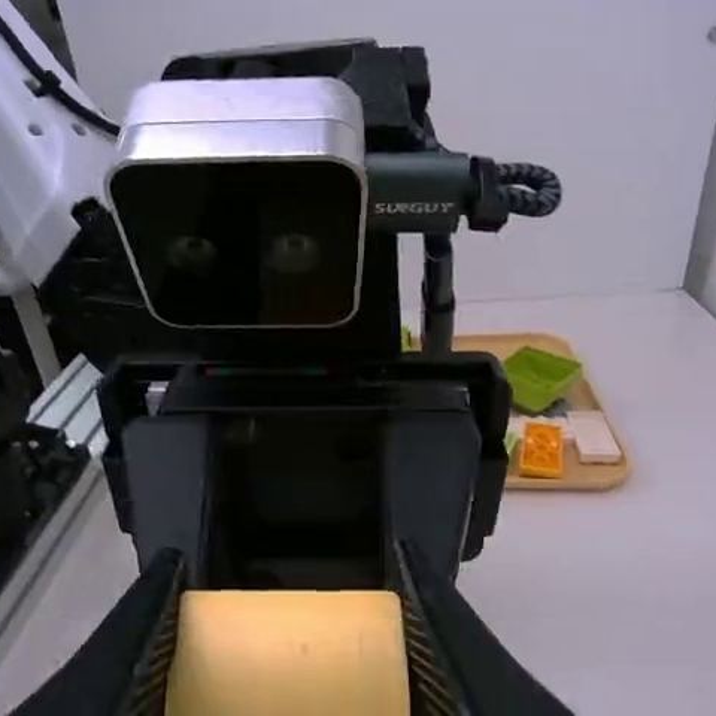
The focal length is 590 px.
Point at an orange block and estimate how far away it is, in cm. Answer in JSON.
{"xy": [542, 448], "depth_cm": 51.2}
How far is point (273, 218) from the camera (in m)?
0.099
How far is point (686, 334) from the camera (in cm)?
68.9
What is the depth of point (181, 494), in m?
0.116
